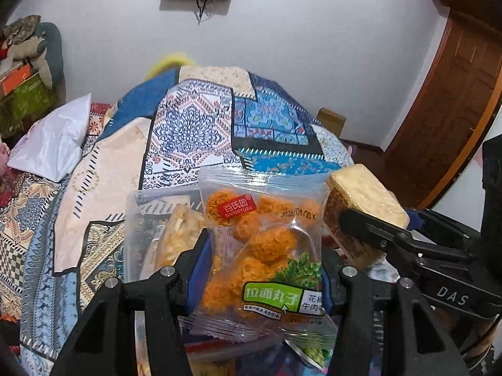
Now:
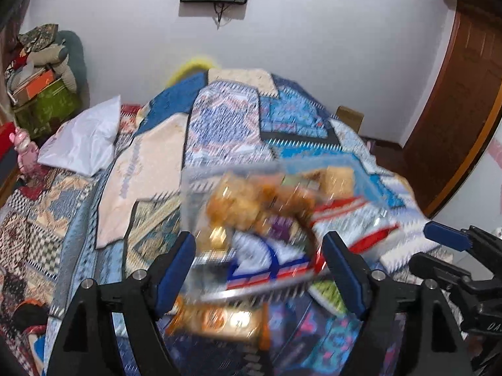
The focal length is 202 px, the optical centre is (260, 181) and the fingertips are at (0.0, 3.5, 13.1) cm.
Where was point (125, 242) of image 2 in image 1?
[77, 273]
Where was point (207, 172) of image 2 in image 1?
[165, 191]
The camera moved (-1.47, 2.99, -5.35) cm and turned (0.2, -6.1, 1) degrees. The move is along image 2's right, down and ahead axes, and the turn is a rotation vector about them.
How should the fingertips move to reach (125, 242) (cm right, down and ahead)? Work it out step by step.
Same point in image 1: (77, 273)
Lens distortion: too large to triangulate
Depth by eye ≈ 22.2 cm
Right of the camera ≈ -18.5 cm
Down from the camera ≈ 8.5 cm
From the fingertips = (right, down, depth) - fingertips = (-18.5, 8.5, 22.2) - (0.0, 3.5, 13.1) = (-18.5, 5.0, 9.1) cm
Between the fingers? no
